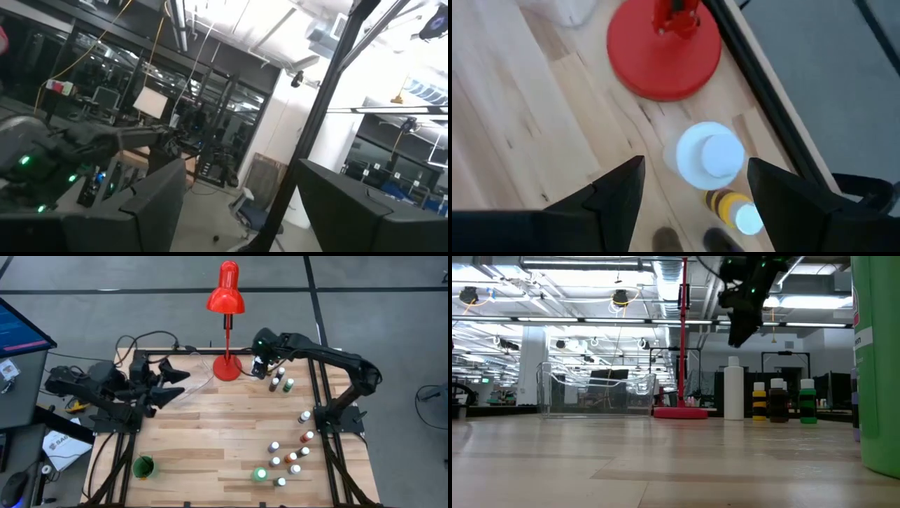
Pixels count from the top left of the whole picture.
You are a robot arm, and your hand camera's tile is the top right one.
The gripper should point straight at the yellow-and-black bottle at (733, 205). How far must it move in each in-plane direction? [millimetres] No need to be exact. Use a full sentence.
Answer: The in-plane displacement between the gripper axis and the yellow-and-black bottle at (733, 205) amounts to 44 mm to the right and 91 mm down.
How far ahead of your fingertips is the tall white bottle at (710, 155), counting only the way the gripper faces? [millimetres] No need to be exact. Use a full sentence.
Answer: Moving straight along its axis, the tool tip reaches the level of the tall white bottle at (710, 155) after 35 mm.
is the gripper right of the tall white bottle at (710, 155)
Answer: No
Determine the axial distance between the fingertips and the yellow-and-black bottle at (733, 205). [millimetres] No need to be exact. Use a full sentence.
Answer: Along where the gripper points, the separation between its tips and the yellow-and-black bottle at (733, 205) is 81 mm.
